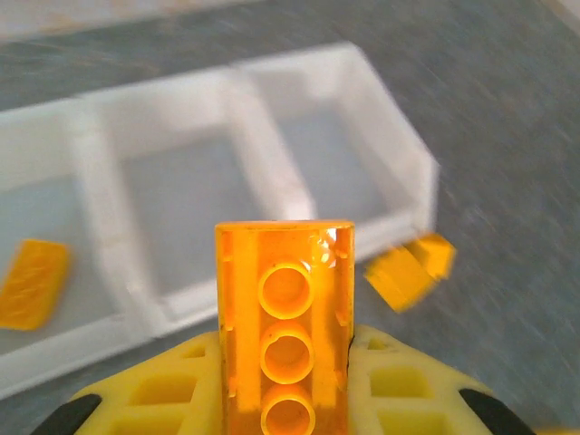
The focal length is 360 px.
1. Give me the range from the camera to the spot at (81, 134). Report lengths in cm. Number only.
25.0
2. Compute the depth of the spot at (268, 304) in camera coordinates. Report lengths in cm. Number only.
7.5
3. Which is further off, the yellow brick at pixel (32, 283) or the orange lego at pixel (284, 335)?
yellow brick
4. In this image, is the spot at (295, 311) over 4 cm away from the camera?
Yes.
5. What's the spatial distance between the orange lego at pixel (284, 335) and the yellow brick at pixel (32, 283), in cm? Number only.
26.0
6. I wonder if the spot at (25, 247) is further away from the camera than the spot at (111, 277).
Yes.
